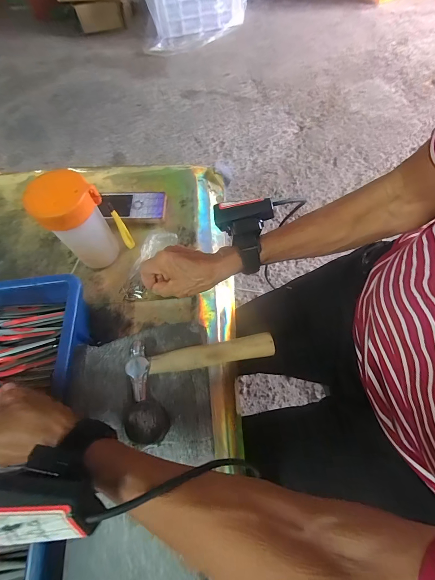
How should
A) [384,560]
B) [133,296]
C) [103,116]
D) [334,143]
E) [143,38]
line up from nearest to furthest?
[384,560] → [133,296] → [334,143] → [103,116] → [143,38]

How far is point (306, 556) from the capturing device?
0.485 feet

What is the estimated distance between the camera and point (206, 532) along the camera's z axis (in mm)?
167

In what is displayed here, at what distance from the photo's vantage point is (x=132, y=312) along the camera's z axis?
401mm

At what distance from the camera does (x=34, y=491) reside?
0.572 feet

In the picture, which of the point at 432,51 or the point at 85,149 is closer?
the point at 85,149

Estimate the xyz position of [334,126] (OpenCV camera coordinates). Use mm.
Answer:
(527, -735, 1310)

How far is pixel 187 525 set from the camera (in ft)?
0.566

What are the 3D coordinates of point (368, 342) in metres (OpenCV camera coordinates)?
(0.163, 0.056, 0.314)

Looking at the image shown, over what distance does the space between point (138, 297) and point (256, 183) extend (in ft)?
3.102

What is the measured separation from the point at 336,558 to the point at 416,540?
0.039m

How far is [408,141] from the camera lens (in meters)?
1.232

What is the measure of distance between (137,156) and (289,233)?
3.776 ft

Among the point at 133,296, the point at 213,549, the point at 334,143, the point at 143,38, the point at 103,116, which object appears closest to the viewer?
the point at 213,549

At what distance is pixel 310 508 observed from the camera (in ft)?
0.557

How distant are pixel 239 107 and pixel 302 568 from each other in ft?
5.323

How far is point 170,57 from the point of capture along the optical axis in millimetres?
1600

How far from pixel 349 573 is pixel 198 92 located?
5.803ft

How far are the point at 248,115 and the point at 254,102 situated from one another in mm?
100

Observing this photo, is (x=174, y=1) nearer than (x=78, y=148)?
No

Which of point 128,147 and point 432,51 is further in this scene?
point 432,51

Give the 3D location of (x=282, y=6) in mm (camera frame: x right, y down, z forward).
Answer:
(407, -1770, 1819)

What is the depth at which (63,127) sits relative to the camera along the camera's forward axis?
136.2 cm
